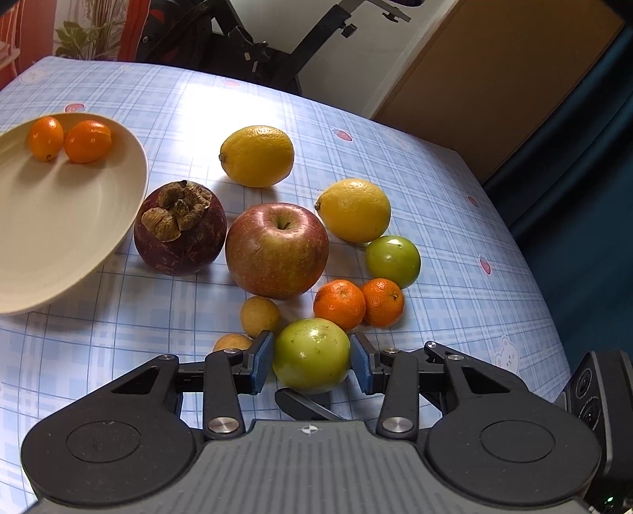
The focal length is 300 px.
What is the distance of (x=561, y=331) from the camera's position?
0.398 metres

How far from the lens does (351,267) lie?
24.9cm

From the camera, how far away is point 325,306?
19.3 cm

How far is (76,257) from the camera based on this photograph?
0.148 metres

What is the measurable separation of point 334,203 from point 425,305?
0.129 metres

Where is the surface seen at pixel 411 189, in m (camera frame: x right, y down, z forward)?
(0.135, -0.104, 0.371)

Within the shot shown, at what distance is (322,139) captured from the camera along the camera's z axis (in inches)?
13.63

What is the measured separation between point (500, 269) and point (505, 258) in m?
0.050

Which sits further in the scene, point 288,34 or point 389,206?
point 288,34

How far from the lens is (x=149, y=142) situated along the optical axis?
228 millimetres

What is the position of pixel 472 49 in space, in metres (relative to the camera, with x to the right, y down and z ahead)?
(0.322, -0.436, 0.402)

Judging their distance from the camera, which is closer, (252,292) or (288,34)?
(252,292)

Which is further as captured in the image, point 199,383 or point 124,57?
point 124,57

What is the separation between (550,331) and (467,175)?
0.347 metres

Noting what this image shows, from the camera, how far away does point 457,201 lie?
42.5 cm

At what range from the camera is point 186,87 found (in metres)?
0.300

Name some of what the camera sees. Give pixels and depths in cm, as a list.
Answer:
- apple [277, 251]: 15.8 cm
- cream plate [59, 229]: 15.0 cm
- small green fruit [311, 356]: 13.8 cm
- mangosteen [180, 229]: 14.3 cm
- checked tablecloth [455, 222]: 38.1 cm

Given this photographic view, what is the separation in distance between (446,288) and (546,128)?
0.527 metres
